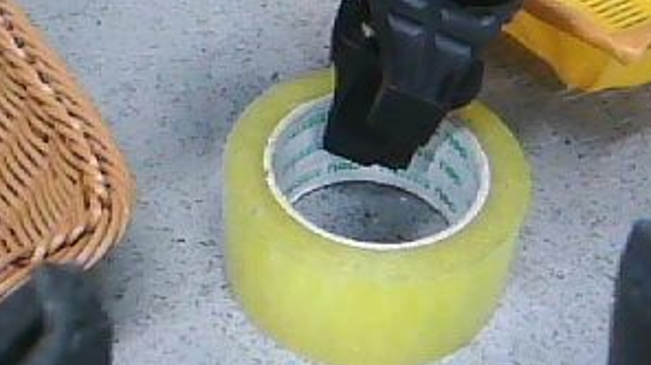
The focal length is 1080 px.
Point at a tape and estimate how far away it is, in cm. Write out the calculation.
Position in the image: (366, 306)
Edge pixels: (225, 194), (510, 258)
Span in pixels = √((510 − 225)² + (258 − 194)²) = 292 px
Physical span ≈ 10.1 cm
Distance from the camera = focal length × physical span / span in pixels = 1080 × 10.1 / 292 = 37.4 cm
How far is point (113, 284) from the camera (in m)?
0.394
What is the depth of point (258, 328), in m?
0.387
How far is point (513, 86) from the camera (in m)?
0.503
